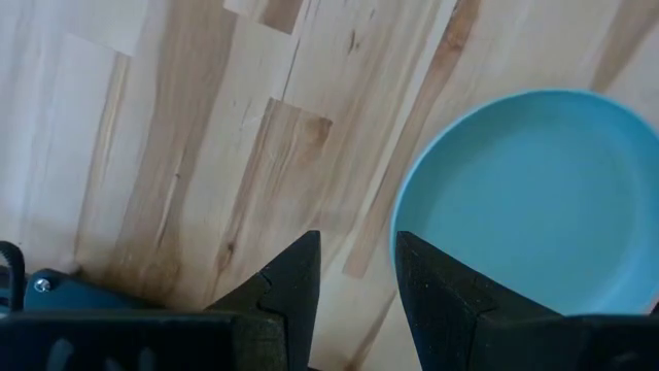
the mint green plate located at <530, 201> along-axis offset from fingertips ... 11.6 cm
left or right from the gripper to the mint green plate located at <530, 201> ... right
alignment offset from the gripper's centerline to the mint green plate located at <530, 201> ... right by 12.7 cm, down by 3.1 cm
